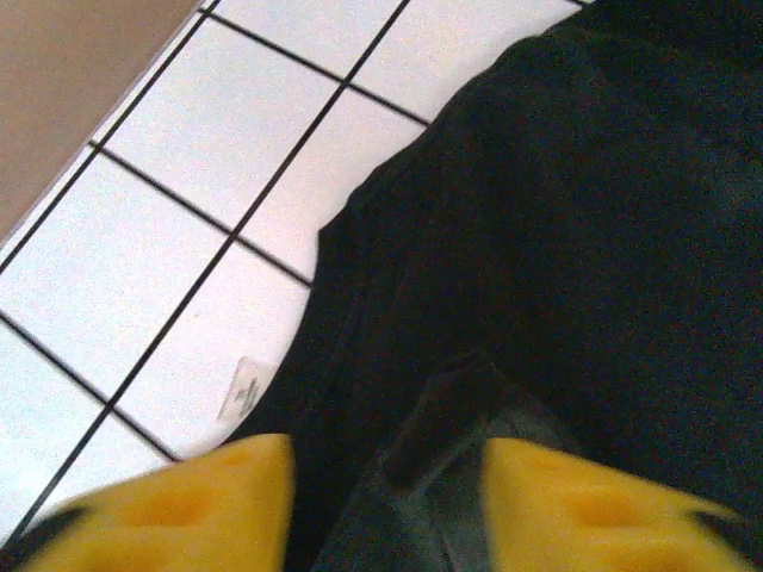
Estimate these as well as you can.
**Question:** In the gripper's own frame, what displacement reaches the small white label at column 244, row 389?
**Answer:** Left 0.064m, down 0.065m and forward 0.104m.

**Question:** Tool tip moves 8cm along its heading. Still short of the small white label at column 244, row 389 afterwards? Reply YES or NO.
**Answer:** YES.

